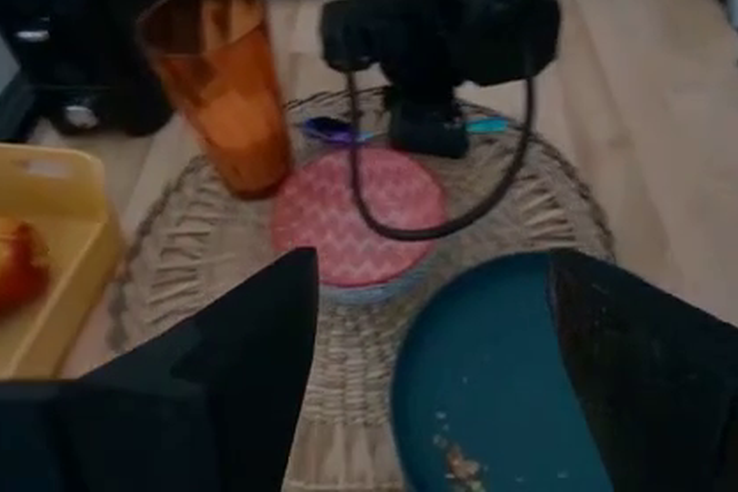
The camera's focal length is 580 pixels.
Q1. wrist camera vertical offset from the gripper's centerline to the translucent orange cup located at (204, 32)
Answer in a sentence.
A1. Seen from the wrist camera, the translucent orange cup sits off the gripper axis vertically, at 1.2 centimetres up.

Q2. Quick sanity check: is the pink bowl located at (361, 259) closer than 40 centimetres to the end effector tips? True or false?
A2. true

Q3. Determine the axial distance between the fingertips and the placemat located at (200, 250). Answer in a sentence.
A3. In the pointing direction, the distance still to close between the jaws and the placemat is 31.3 centimetres.

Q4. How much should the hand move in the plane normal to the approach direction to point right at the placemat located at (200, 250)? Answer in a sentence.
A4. The in-plane displacement from the gripper axis to the placemat located at (200, 250) amounts to 16.3 centimetres left and 15.4 centimetres down.

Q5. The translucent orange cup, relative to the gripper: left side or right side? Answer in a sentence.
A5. To line up with the translucent orange cup, the gripper must shift left.

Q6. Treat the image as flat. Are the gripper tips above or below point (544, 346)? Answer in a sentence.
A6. The gripper tips appear above point (544, 346) in the image.

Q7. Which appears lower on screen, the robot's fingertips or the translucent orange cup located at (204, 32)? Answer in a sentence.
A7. The robot's fingertips are lower in the picture.

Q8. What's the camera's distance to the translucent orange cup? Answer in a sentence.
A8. The scene depth at the translucent orange cup is 43.2 centimetres.

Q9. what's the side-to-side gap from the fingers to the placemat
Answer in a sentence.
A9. The side offset from the fingertips to the placemat works out to 16.3 centimetres left.

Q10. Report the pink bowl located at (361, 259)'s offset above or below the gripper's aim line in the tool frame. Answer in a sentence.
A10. In the gripper's frame, the vertical correction needed to align with the pink bowl located at (361, 259) is 12.0 centimetres down.

